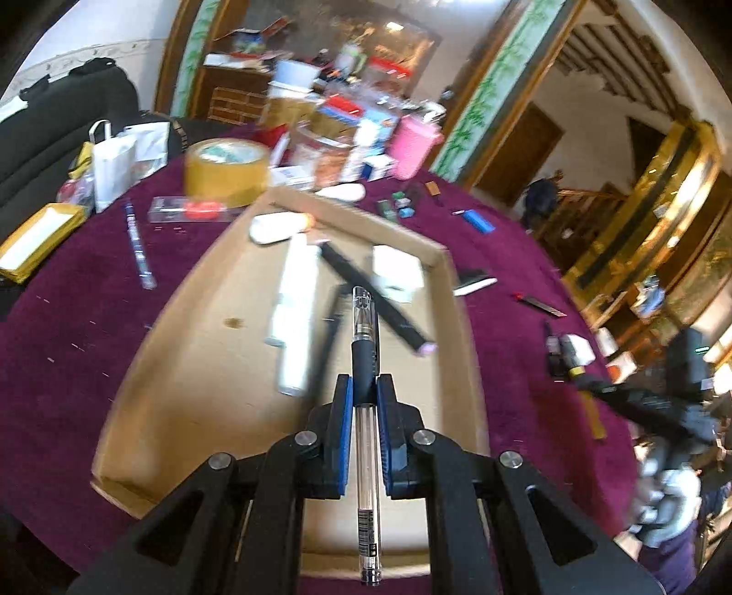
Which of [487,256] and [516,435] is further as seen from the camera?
[487,256]

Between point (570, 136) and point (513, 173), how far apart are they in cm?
150.9

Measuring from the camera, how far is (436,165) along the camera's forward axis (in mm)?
1366

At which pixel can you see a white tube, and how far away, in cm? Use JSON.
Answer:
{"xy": [298, 301], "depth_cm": 21.4}

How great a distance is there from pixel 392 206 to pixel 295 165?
177mm

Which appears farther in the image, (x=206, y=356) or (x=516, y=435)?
(x=516, y=435)

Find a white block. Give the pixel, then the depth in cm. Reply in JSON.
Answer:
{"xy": [395, 270], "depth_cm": 27.0}

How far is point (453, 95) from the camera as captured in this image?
1.034 metres

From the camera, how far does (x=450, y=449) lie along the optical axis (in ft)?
0.236

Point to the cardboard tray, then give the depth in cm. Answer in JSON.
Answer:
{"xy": [182, 347], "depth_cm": 16.0}

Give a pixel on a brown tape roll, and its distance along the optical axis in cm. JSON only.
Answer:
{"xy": [227, 171], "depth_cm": 25.0}

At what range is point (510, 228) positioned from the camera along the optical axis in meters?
0.726

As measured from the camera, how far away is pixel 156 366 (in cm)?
13.1

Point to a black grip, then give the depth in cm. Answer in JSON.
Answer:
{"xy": [364, 372], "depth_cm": 12.7}

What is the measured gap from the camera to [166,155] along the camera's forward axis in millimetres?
741

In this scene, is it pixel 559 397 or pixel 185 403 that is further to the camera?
pixel 559 397

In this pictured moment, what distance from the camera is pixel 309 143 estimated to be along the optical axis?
314 mm

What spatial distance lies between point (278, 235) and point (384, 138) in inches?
14.56

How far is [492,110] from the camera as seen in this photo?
1087 millimetres

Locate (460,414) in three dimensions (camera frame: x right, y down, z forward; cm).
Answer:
(7.1, 7.9, 19.0)

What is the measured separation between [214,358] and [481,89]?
1.576 m

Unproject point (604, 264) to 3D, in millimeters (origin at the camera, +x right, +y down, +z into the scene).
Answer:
(1962, -358, 1660)

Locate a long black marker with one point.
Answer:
[375,298]
